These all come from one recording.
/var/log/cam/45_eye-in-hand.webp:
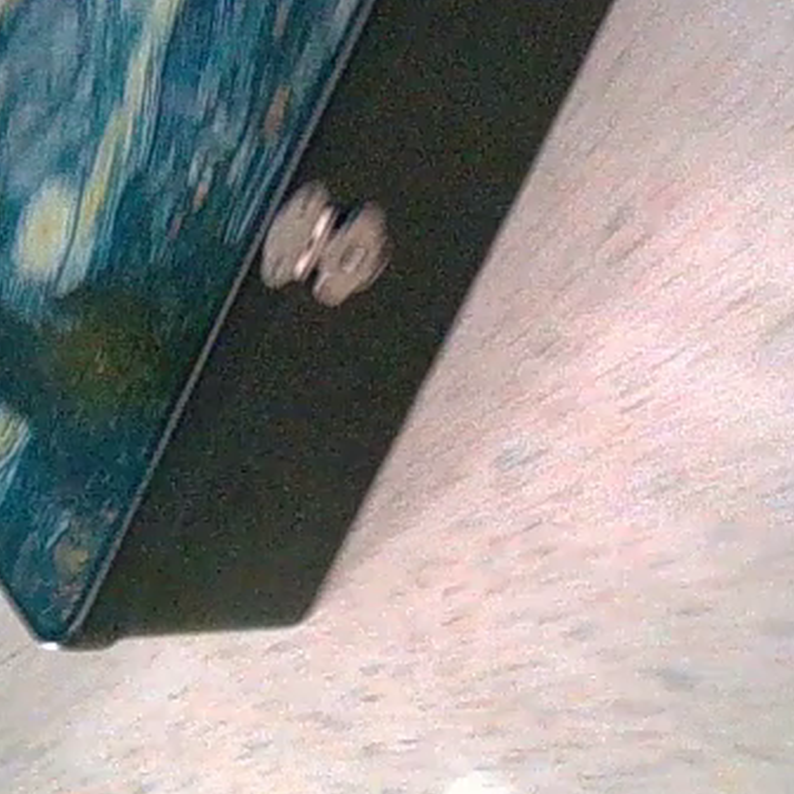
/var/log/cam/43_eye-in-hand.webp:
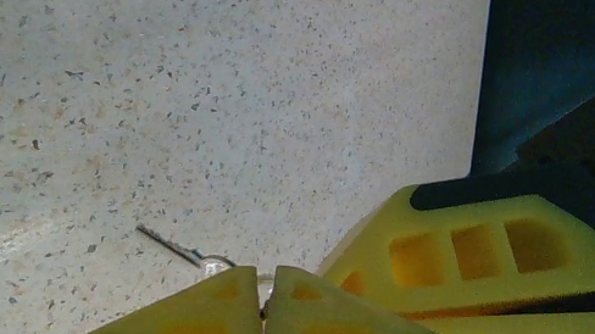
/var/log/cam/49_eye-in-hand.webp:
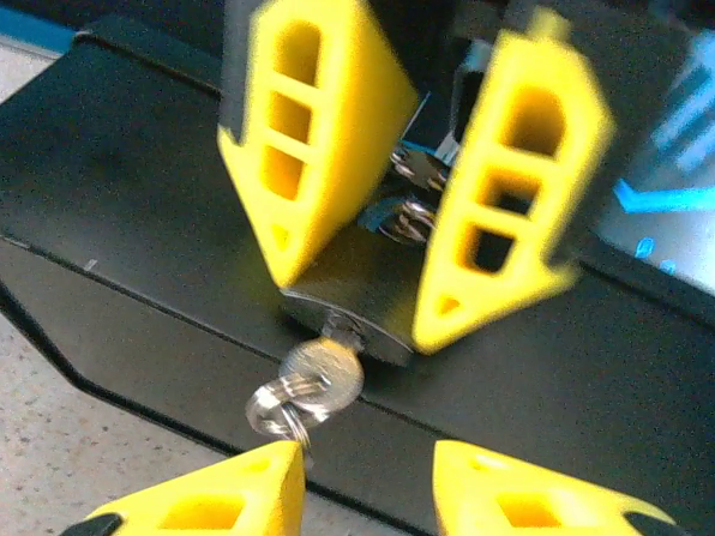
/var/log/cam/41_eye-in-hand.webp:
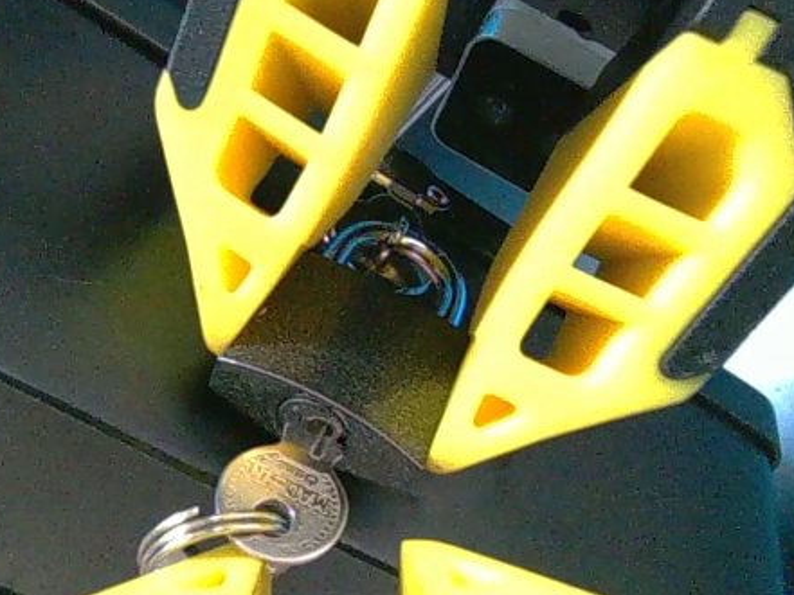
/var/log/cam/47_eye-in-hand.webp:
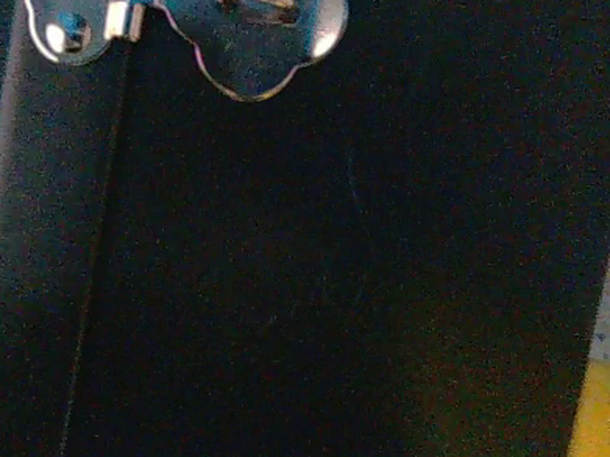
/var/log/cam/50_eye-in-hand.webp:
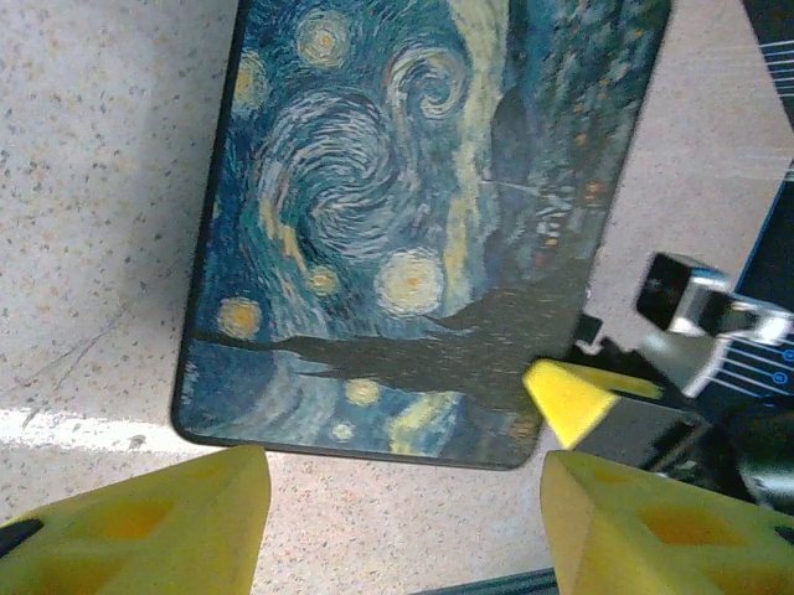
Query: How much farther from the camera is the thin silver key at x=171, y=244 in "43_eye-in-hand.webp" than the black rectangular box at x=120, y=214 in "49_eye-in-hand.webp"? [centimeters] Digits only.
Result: 9.1
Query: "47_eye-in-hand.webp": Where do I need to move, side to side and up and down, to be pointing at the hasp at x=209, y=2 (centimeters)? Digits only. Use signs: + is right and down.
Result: (-0.7, -5.8)
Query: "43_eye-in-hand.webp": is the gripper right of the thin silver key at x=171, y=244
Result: Yes.
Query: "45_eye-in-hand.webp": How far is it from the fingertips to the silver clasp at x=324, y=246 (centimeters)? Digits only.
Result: 14.7
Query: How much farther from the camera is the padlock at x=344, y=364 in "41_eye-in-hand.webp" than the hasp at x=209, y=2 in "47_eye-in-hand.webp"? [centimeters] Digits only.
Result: 2.4
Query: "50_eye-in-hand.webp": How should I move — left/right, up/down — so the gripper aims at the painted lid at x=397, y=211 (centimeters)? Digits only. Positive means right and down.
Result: (-0.3, -1.2)
